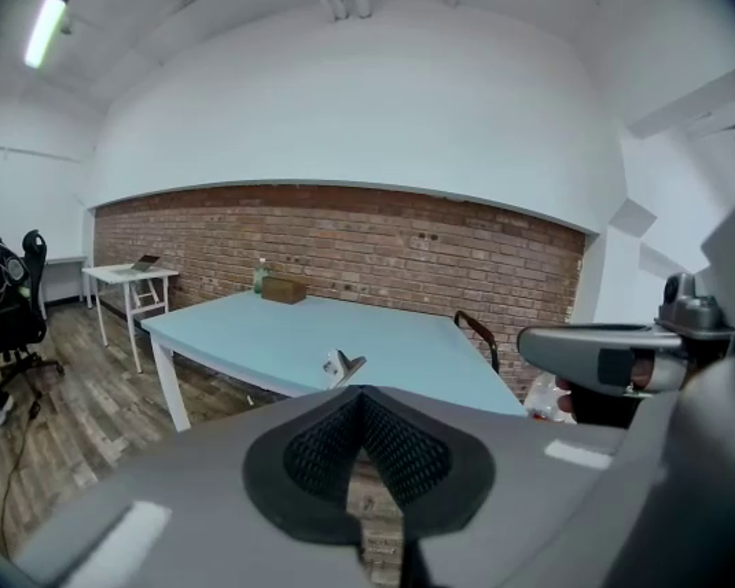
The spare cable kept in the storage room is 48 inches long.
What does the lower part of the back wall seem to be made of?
Reddish-brown brick
Find the distance between pixel (525,183) and the brown box seen at (285,291). (in centimeters)
137.3
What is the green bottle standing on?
A light blue tabletop
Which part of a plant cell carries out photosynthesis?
The chloroplast
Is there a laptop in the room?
Yes, there is an open laptop on the small white table on the left.
Along the viewing direction, how far away is the brown box seen at (285,291) in centimeters?
97.5
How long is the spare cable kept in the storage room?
The spare cable is 48 inches long.
Is pixel (221,160) out past 50 centimeters from the camera? Reply YES or NO.
YES
Is pixel (172,225) further away from the camera than pixel (264,116)? Reply YES or NO.
YES
